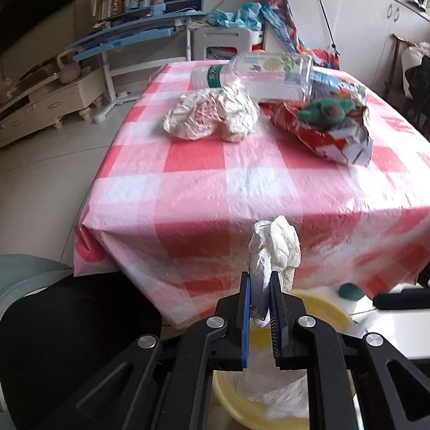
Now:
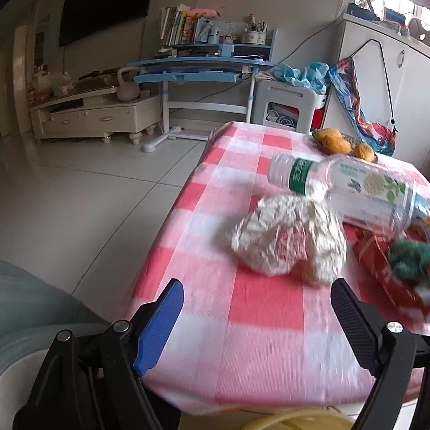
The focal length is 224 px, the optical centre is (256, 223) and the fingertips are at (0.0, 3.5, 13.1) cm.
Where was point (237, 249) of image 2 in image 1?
[168, 130]
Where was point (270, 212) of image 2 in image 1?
[190, 99]
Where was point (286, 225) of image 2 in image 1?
[202, 102]
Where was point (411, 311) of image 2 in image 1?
[327, 149]
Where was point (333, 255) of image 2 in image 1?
[242, 114]
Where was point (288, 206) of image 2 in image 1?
[205, 93]
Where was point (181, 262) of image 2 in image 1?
[128, 150]
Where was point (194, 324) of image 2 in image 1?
[138, 181]
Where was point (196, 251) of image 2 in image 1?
[139, 141]
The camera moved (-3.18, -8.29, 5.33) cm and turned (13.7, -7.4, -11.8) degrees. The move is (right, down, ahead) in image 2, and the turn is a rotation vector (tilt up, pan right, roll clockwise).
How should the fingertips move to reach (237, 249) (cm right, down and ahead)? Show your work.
In image 1: (168, 130)
Lens distortion: too large to triangulate
Depth by eye ~ 18.6 cm
Right of the camera = (x - centre x) * depth / focal length = (237 - 256) * 18.6 / 224 = -1.6 cm
Down from the camera = (y - centre y) * depth / focal length = (249 - 223) * 18.6 / 224 = 2.2 cm
From the fingertips = (right, down, depth) - fingertips = (-1.6, 2.2, 18.6) - (0.0, 3.5, 13.1) = (-1.6, -1.3, 5.5) cm
Between the fingers? no
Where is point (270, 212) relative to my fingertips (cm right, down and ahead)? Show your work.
In image 1: (190, 99)
Lens distortion: too large to triangulate
Depth by eye ~ 19.3 cm
Right of the camera = (x - centre x) * depth / focal length = (270 - 256) * 19.3 / 224 = 1.2 cm
Down from the camera = (y - centre y) * depth / focal length = (212 - 223) * 19.3 / 224 = -0.9 cm
From the fingertips = (right, down, depth) - fingertips = (1.2, -0.9, 19.3) - (0.0, 3.5, 13.1) = (1.2, -4.4, 6.2) cm
Between the fingers? no
